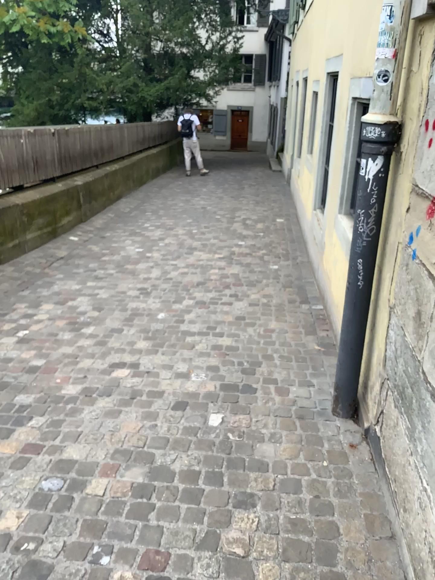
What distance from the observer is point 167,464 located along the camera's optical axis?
6.68ft

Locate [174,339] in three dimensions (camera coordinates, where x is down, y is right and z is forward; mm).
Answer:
(372, -279, 3215)

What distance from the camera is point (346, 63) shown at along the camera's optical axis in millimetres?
3639

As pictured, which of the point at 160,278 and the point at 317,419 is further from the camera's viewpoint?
the point at 160,278

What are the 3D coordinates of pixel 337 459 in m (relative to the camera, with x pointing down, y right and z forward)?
(0.75, 0.52, 2.08)

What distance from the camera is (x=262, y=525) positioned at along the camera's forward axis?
5.68 feet

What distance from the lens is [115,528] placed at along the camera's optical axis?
1.72 m

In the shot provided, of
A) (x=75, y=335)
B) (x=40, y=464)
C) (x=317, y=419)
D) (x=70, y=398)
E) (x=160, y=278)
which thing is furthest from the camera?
(x=160, y=278)

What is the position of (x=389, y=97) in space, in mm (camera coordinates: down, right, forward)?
(-698, 648, 1822)

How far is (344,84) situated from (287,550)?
328cm

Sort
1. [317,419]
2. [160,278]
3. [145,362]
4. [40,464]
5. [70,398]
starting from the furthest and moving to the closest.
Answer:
[160,278] > [145,362] > [70,398] > [317,419] > [40,464]

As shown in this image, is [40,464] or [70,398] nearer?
[40,464]

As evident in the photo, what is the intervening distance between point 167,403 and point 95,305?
1.56 meters

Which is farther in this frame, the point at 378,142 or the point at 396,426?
the point at 378,142

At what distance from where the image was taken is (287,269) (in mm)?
4695

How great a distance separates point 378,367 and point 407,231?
65 centimetres

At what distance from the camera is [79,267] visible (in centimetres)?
484

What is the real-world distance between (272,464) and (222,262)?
121 inches

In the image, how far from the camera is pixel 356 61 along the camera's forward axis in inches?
136

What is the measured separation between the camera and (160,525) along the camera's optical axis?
5.67ft

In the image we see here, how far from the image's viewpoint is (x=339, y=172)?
3.77m

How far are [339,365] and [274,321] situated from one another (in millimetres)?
1022

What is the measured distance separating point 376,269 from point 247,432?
3.08ft
